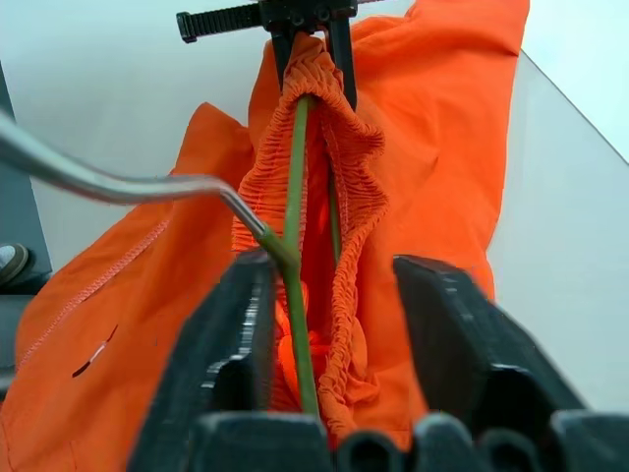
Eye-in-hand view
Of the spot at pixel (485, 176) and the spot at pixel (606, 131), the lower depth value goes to the spot at pixel (485, 176).
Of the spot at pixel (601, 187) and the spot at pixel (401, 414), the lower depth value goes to the spot at pixel (401, 414).
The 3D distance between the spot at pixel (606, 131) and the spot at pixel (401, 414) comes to 27 centimetres.
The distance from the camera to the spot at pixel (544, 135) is 29 centimetres.
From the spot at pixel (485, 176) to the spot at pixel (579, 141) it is 12 centimetres.
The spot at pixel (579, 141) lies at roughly 29 centimetres from the camera.
